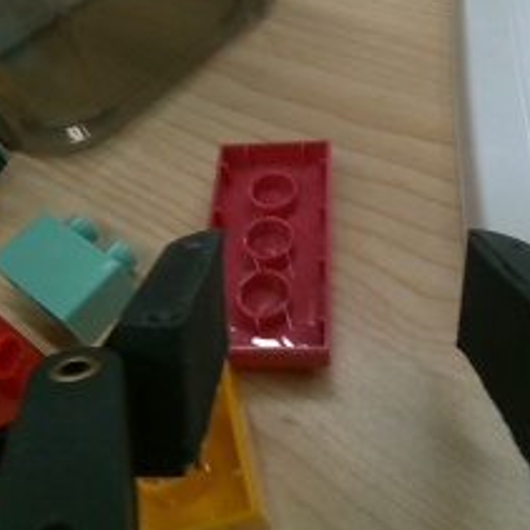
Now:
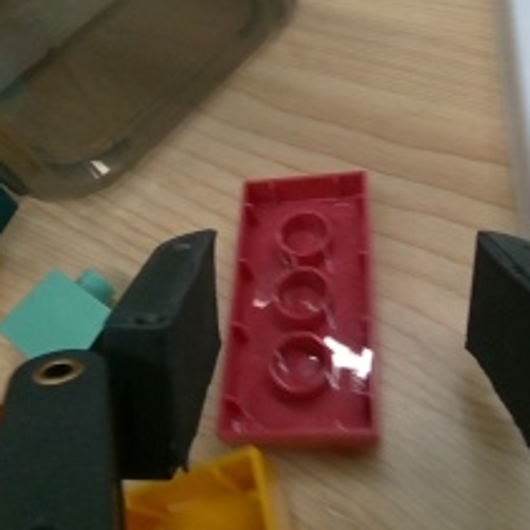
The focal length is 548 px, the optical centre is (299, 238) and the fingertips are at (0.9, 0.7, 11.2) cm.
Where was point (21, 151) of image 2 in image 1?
[17, 109]
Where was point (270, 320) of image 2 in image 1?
[238, 259]
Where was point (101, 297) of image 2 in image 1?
[89, 237]
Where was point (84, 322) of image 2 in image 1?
[73, 257]
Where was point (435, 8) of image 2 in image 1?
[399, 12]
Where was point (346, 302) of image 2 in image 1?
[306, 247]
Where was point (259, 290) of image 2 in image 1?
[231, 235]
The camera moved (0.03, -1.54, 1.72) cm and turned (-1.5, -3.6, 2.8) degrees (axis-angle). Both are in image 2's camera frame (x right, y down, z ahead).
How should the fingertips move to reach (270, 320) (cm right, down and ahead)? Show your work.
In image 1: (238, 259)
Lens distortion: small
With the camera's turn undone = (238, 259) rotated by (1.5, 3.6, -2.8) degrees = (273, 247)
Parallax in y = 247 − 320 = -73 px
Pixels from centre = 247 − 238 = 9 px
Depth = (focal length × move down − pixels from centre × move ahead) ÷ parallax = (548 × (-1.54) − 9 × 1.72) ÷ (-73) = (-843.92 − 15.48) ÷ (-73) = -859.4 ÷ (-73) = 11.8 cm
Right of the camera = (x − centre x) × depth ÷ focal length = (270 − 299) × 11.8 ÷ 548 = -0.6 cm
Down from the camera = (y − centre y) × depth ÷ focal length = (320 − 238) × 11.8 ÷ 548 = 1.8 cm
Offset = (right, down, depth) − fingertips = (-0.6, 1.8, 11.8) − (0.9, 0.7, 11.2) = (-1.5, 1.1, 0.6) cm
If I closed now, would that point be between the fingertips? maybe
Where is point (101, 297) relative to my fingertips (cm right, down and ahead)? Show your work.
In image 1: (89, 237)
Lens distortion: small
With the camera's turn undone = (89, 237) rotated by (1.5, 3.6, -2.8) degrees = (127, 232)
Parallax in y = 232 − 297 = -65 px
Pixels from centre = 232 − 238 = -6 px
Depth = (focal length × move down − pixels from centre × move ahead) ÷ parallax = (548 × (-1.54) − (-6) × 1.72) ÷ (-65) = (-843.92 − (-10.32)) ÷ (-65) = -833.6 ÷ (-65) = 12.8 cm
Right of the camera = (x − centre x) × depth ÷ focal length = (101 − 299) × 12.8 ÷ 548 = -4.6 cm
Down from the camera = (y − centre y) × depth ÷ focal length = (297 − 238) × 12.8 ÷ 548 = 1.4 cm
Offset = (right, down, depth) − fingertips = (-4.6, 1.4, 12.8) − (0.9, 0.7, 11.2) = (-5.5, 0.7, 1.6) cm
If I closed now, would that point be between the fingertips? no
